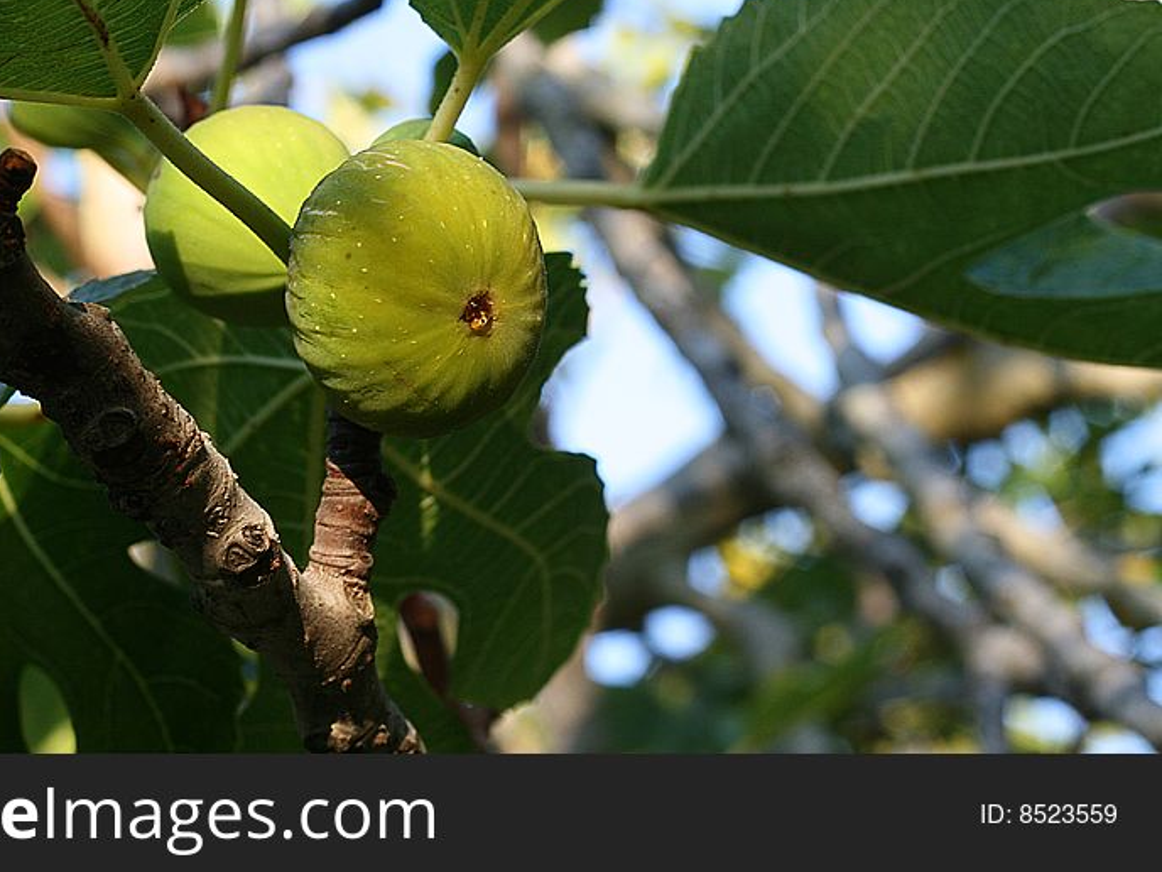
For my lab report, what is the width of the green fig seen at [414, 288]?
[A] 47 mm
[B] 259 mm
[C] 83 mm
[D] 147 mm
[A]
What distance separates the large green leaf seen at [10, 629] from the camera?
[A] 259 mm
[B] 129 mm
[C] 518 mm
[C]
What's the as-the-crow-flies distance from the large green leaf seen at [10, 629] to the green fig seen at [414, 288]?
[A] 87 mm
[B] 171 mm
[B]
